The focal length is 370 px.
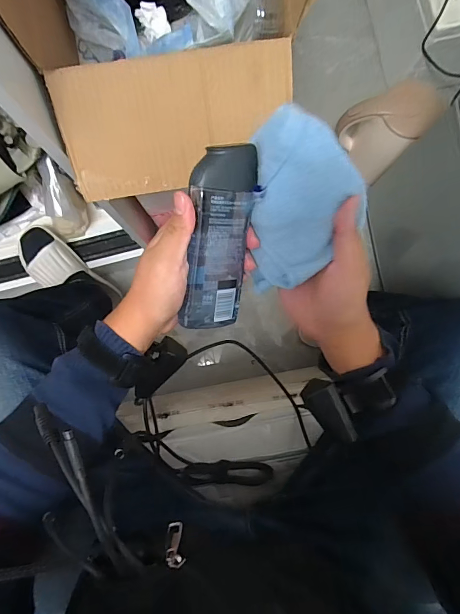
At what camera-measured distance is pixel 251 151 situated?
33.8 cm

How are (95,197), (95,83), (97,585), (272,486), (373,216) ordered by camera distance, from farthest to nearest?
(373,216), (272,486), (95,197), (95,83), (97,585)

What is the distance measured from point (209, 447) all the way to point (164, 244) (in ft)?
1.057

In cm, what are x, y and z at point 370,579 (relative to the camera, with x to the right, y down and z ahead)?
(15.2, 29.4, 39.7)

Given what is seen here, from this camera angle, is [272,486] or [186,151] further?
[272,486]

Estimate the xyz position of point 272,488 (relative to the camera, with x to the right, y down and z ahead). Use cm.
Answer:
(6.0, 25.8, 52.4)

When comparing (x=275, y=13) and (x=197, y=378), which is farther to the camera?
(x=197, y=378)

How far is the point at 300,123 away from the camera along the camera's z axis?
0.294 metres

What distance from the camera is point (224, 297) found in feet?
1.214

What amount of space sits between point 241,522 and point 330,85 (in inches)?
43.82

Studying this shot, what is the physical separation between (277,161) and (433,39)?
808mm

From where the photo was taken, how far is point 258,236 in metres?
0.370

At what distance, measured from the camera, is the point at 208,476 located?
1.682ft

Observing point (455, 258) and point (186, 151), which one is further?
point (455, 258)

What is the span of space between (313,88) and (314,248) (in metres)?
0.944

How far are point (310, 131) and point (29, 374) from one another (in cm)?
37.1

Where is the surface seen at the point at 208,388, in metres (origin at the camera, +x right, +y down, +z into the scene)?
(-0.048, 0.178, 0.812)

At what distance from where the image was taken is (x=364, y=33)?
3.499 feet

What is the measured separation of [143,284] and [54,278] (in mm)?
584

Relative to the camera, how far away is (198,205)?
13.02 inches

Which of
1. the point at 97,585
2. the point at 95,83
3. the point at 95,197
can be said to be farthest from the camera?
the point at 95,197

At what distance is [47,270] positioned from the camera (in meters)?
0.819

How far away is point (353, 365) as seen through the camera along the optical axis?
1.202 ft
